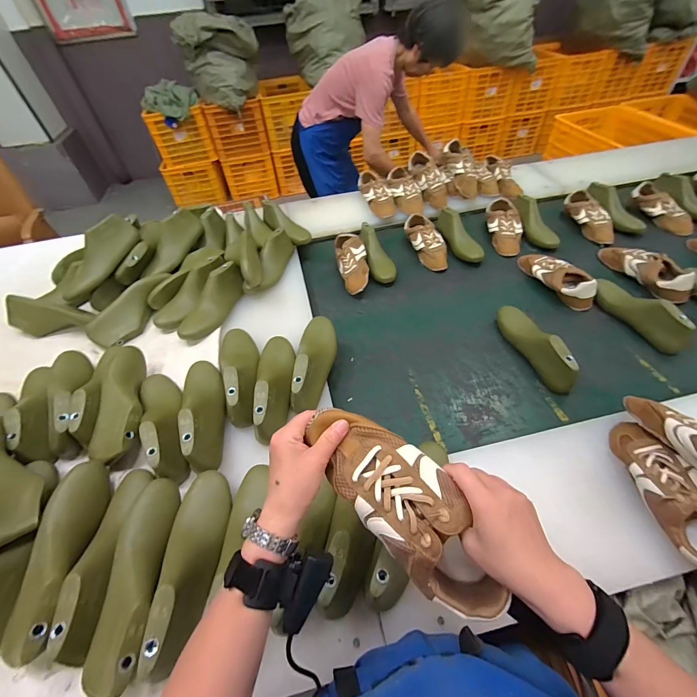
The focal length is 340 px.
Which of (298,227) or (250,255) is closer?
(250,255)

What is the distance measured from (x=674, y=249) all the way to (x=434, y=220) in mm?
751

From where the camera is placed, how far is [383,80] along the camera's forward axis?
130.0cm

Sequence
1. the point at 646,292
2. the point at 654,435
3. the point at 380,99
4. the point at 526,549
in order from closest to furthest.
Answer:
the point at 526,549
the point at 654,435
the point at 646,292
the point at 380,99

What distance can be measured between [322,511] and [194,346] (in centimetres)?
53.7

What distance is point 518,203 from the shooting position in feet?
3.704

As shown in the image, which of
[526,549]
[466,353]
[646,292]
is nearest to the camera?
[526,549]

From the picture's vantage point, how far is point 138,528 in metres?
0.499

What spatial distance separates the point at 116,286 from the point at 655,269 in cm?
145.2

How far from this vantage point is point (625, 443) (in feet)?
1.847

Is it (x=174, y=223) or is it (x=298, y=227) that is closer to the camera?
(x=174, y=223)

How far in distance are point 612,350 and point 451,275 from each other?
44.9 centimetres

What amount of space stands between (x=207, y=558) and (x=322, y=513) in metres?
0.175

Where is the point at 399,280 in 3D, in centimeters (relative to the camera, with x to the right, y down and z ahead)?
(15.5, -20.9, 102.9)

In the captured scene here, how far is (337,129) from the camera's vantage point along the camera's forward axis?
1.535 metres

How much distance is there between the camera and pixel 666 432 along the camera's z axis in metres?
0.517

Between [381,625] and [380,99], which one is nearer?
[381,625]

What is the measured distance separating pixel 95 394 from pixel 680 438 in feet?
3.300

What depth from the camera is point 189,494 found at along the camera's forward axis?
1.821 feet

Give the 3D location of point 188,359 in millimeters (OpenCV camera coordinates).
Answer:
(-385, 27, 810)

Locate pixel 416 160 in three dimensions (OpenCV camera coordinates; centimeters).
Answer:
(25.1, -69.8, 124.4)

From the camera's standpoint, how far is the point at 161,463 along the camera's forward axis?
0.563 m

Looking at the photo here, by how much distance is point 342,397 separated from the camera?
0.762m
